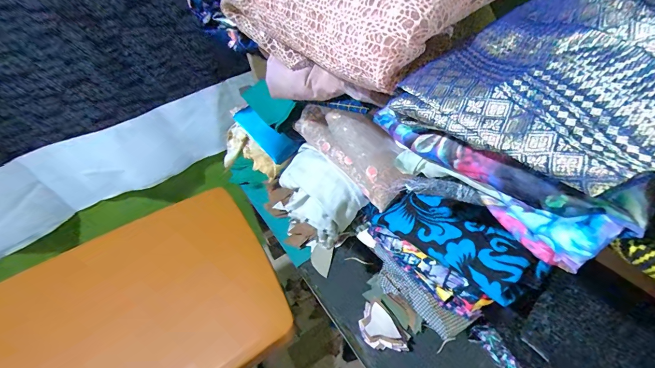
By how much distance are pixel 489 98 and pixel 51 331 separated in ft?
2.166

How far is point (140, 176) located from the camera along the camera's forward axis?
42.50 inches

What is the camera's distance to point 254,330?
699 millimetres

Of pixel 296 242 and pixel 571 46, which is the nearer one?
pixel 571 46

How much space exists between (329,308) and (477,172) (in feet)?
1.904

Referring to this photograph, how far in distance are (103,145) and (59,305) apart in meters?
0.588

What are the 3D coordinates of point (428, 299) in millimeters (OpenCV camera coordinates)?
(135, 154, 421)

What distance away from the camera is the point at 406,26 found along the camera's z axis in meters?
0.252

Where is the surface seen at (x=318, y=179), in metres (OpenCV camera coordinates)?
(-0.015, -0.007, 0.543)

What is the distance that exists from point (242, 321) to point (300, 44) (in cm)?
59.0

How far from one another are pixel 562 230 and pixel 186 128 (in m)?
1.046

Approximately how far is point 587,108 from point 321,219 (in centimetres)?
38.8

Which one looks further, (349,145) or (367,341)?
(367,341)

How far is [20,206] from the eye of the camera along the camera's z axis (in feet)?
3.010

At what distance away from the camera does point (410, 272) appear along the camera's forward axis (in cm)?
44.2

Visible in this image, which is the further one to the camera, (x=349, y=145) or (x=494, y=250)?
(x=349, y=145)

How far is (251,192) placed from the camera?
103.8cm

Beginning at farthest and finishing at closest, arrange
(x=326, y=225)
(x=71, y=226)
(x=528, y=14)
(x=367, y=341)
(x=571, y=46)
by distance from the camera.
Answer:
(x=71, y=226)
(x=367, y=341)
(x=326, y=225)
(x=528, y=14)
(x=571, y=46)

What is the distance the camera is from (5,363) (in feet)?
1.479

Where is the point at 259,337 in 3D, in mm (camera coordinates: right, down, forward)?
(-151, 338, 696)

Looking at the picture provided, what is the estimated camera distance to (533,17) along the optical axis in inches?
9.70

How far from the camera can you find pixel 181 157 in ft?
3.653

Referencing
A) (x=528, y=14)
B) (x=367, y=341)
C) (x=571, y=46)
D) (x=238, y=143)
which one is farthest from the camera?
(x=238, y=143)
